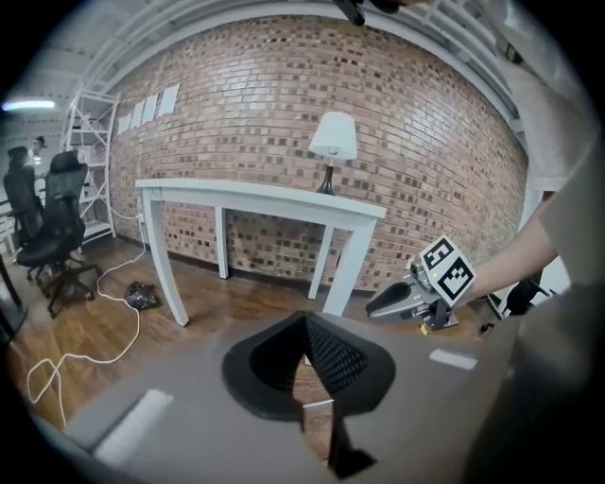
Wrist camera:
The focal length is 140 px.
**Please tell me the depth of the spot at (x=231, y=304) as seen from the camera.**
about 0.846 meters

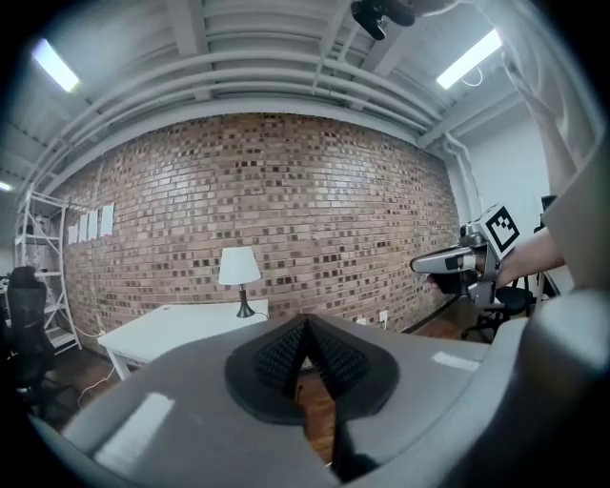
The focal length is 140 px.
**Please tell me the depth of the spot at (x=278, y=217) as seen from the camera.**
about 1.024 meters

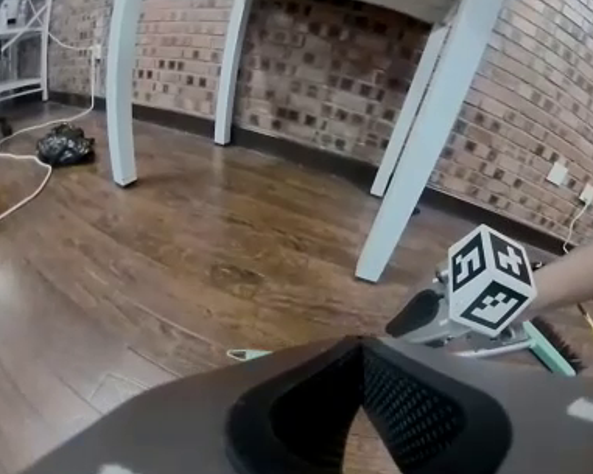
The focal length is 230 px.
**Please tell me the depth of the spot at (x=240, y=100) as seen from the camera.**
about 0.958 meters

